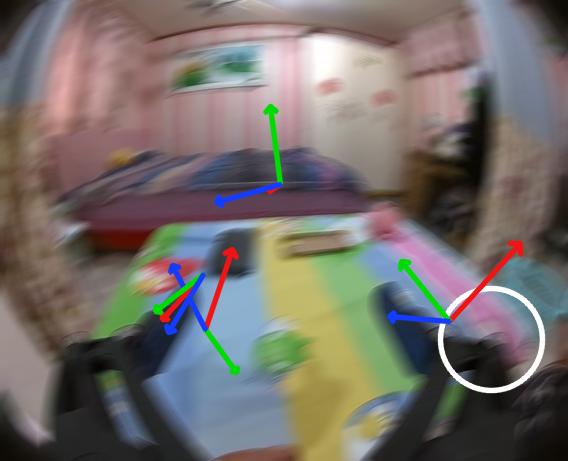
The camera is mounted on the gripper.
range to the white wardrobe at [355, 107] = 235.0 centimeters.
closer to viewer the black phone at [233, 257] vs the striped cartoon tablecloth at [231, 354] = The striped cartoon tablecloth.
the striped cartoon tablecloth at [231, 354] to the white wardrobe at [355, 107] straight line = 284.8 centimeters.
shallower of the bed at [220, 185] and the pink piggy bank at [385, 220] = The pink piggy bank.
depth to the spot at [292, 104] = 281.5 centimeters.
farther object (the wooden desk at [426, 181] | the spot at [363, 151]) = The spot at [363, 151].
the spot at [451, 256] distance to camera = 41.0 centimeters.
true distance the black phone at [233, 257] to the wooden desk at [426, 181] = 218.9 centimeters.
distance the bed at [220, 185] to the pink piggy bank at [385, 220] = 92.2 centimeters.
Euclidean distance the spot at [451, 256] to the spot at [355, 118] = 248.9 centimeters.
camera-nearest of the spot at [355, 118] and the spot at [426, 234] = The spot at [426, 234].
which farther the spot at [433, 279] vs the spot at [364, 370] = The spot at [433, 279].
